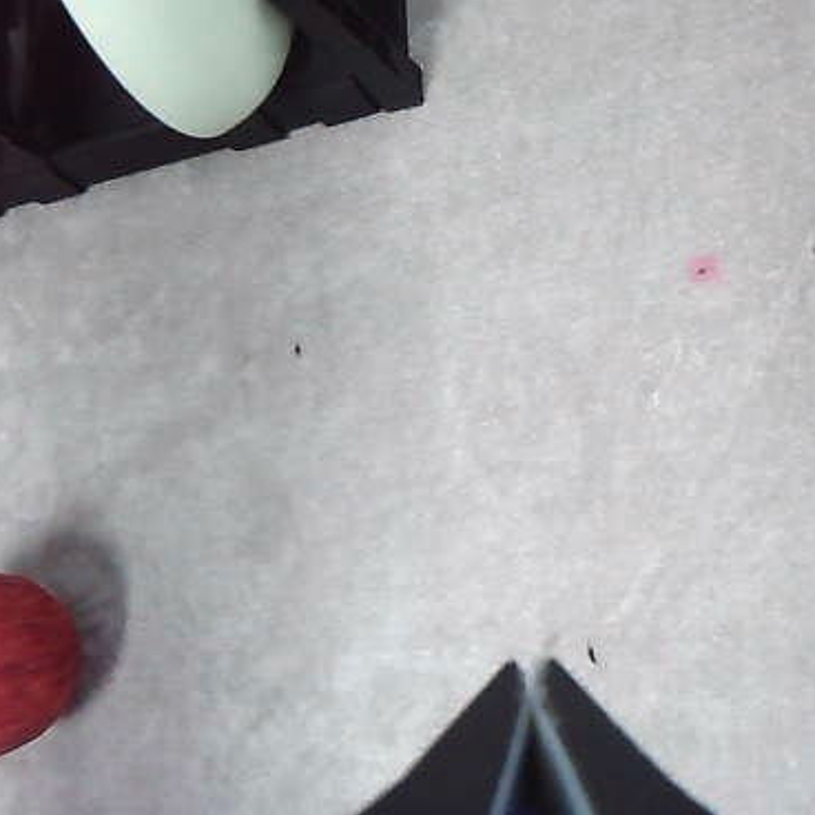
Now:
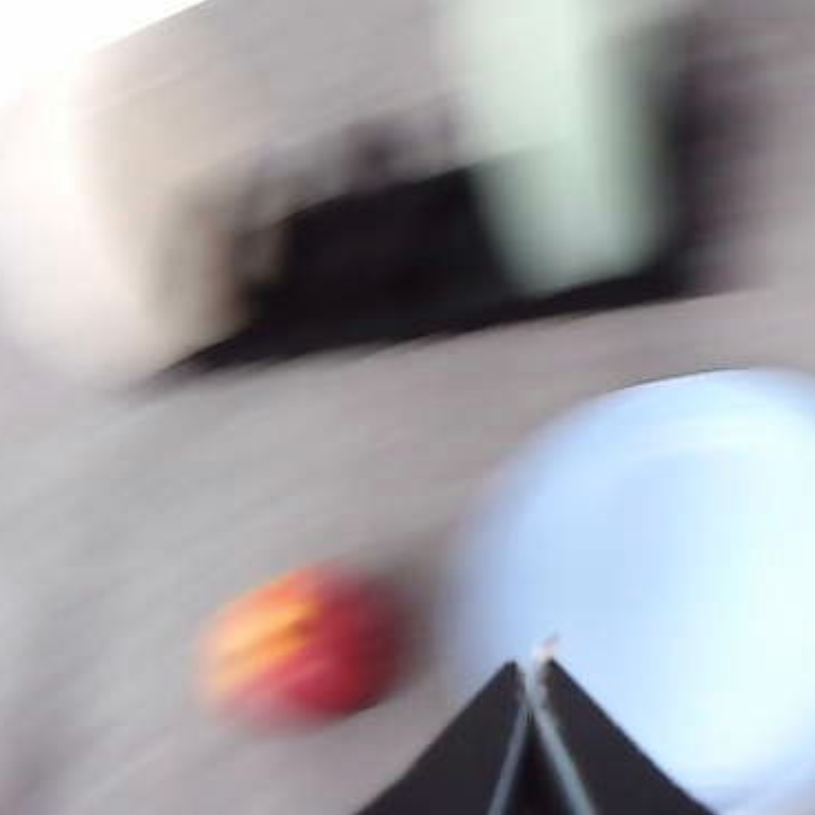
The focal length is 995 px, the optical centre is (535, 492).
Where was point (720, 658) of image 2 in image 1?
[452, 599]
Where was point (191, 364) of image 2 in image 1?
out of view
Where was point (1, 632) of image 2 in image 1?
out of view
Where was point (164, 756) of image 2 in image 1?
out of view
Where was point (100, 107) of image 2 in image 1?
out of view
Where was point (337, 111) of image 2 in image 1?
out of view
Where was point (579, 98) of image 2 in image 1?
out of view
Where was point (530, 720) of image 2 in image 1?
on the gripper
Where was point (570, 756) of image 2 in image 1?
on the gripper
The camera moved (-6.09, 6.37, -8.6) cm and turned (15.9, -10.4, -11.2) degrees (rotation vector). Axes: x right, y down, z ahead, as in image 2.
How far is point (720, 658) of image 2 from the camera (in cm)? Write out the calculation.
Match in image 1: (452, 599)
Lens distortion: small
Corrected for the turn = (452, 599) rotated by (-15.9, 10.4, 11.2) degrees = (585, 892)
Disparity in y = 892 - 658 = 234 px
Pixels from centre = 892 - 492 = 400 px
Depth = (focal length * move down - pixels from centre * move ahead) / disparity = (995 * 6.37 - 400 * (-8.6)) / 234 = (6338.15 - (-3440)) / 234 = 9778.15 / 234 = 41.8 cm
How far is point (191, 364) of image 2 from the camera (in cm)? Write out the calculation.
Match in image 1: out of view, so can't triangulate
Depth by eye: about 67.7 cm
